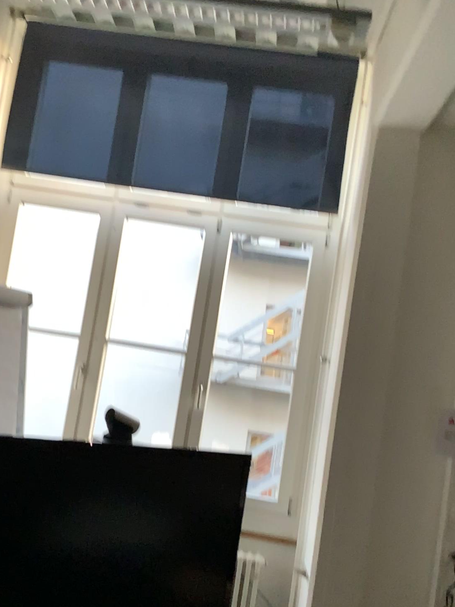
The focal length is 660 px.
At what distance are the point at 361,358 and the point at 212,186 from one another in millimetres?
1219

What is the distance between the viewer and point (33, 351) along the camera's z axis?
3.66 m

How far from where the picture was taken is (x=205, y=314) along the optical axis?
3.73 m

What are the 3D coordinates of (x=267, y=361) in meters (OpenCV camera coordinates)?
(0.23, 0.32, 3.72)

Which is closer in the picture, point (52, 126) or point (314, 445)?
point (314, 445)

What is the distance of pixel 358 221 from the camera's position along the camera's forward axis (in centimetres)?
332

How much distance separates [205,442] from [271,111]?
74.9 inches

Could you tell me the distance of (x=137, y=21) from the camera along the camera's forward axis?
2461 mm

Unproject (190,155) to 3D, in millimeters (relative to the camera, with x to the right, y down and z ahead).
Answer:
(-206, -812, 3664)

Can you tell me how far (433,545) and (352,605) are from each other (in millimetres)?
458

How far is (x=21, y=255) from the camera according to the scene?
458cm

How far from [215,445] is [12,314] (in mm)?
1430

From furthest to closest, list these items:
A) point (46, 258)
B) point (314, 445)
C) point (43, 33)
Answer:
point (46, 258)
point (43, 33)
point (314, 445)

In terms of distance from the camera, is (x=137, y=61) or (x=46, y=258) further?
(x=46, y=258)

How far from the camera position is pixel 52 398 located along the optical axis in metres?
3.65

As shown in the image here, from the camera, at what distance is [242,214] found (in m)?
3.66

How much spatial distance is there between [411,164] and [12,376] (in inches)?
82.8

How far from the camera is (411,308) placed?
319cm

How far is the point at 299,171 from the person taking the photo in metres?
3.62

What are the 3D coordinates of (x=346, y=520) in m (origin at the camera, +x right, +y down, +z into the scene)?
(0.55, 1.00, 3.05)

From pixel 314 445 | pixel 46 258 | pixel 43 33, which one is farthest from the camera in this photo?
pixel 46 258

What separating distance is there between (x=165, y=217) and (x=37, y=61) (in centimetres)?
125
